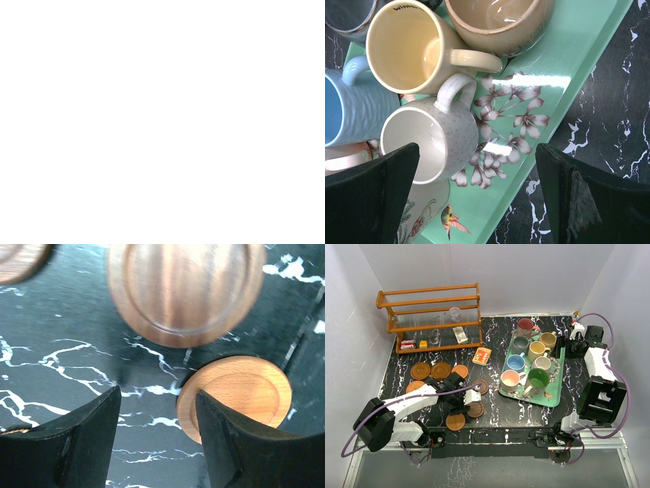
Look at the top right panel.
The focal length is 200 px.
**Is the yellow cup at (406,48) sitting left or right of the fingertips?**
The yellow cup at (406,48)? left.

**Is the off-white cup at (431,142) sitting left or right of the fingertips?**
The off-white cup at (431,142)? left.

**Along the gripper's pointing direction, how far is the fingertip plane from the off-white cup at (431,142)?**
Close to 2.9 in.

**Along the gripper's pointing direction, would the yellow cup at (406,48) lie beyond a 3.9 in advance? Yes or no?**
Yes

